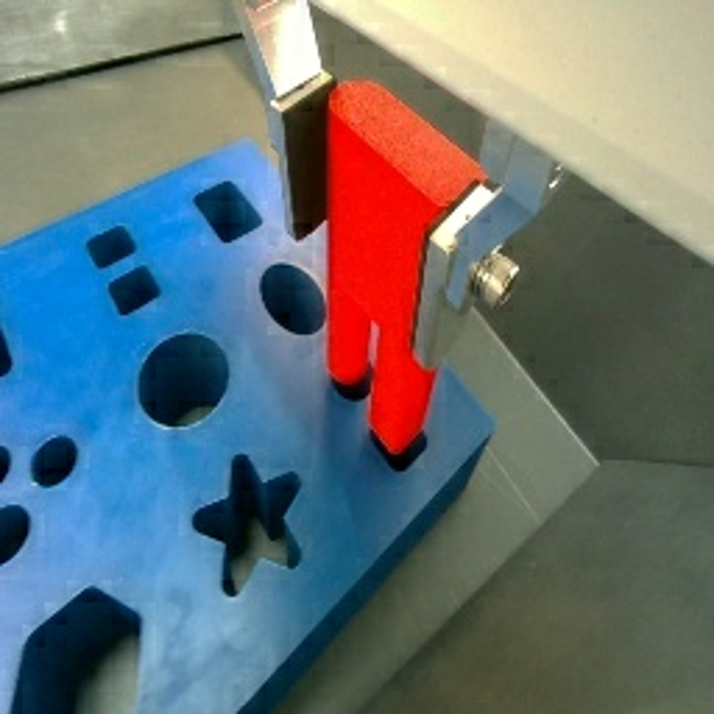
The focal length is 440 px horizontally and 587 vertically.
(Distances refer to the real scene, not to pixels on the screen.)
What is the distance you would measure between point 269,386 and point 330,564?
7.1cm

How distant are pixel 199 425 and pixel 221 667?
3.07 inches

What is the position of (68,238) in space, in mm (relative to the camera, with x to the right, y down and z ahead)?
(-161, -51, 248)

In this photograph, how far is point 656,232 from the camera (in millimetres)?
222

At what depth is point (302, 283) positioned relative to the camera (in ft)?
0.840

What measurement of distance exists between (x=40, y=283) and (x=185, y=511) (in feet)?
0.444

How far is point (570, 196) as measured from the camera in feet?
0.834

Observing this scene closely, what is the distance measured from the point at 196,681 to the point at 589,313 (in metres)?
0.245

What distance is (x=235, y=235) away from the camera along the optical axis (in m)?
0.309

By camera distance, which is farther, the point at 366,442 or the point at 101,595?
the point at 366,442

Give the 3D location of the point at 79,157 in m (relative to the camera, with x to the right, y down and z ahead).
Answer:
(-0.229, -0.127, 0.367)

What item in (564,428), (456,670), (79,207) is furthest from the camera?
(79,207)

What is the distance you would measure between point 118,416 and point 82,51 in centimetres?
37.2

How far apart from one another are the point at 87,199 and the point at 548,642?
378mm

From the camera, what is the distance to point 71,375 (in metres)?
0.205

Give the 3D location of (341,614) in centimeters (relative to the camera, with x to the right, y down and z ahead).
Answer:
(-0.3, 8.3, 18.6)

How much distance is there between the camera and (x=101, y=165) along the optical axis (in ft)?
1.193

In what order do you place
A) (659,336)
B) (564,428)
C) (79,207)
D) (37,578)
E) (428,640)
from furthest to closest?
(79,207), (564,428), (659,336), (428,640), (37,578)

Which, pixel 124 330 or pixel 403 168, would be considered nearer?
pixel 403 168

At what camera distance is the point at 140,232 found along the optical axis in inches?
10.06

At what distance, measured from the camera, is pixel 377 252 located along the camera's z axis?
0.435ft

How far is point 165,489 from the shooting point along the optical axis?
182mm
